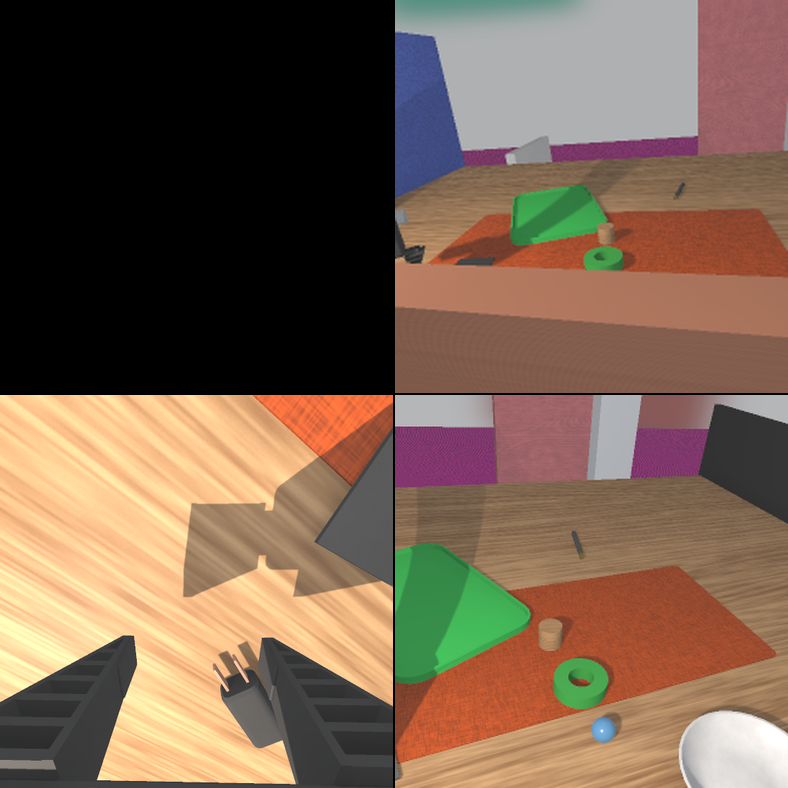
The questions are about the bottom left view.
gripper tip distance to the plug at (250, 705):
61 mm
